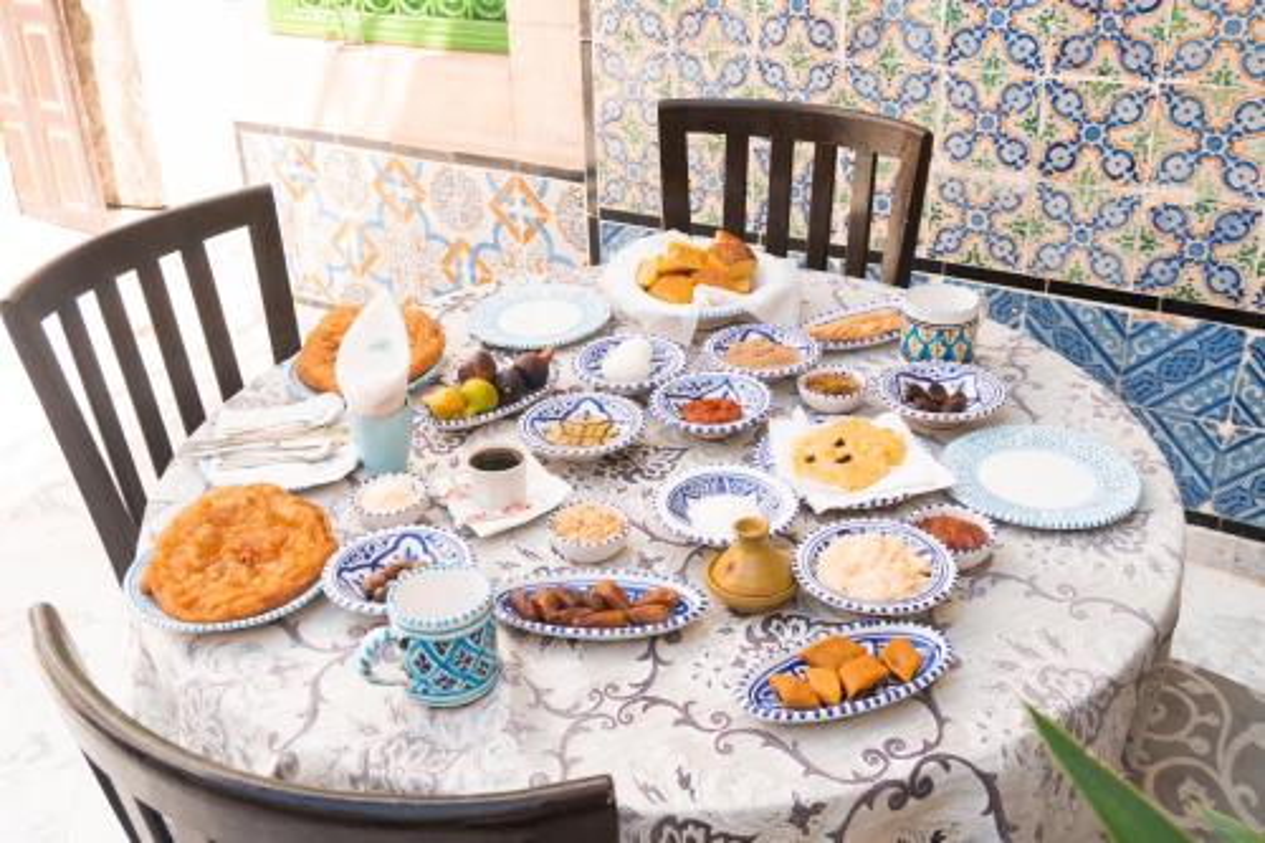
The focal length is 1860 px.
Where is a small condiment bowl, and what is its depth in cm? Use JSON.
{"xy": [965, 517], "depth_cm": 207.3}
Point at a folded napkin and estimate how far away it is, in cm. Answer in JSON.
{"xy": [686, 317], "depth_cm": 254.8}
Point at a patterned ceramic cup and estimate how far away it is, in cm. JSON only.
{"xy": [436, 636], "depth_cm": 180.7}
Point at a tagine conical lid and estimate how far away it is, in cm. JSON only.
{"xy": [752, 563], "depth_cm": 195.1}
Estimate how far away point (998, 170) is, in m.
3.338
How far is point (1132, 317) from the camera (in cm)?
331.8
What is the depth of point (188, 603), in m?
1.968
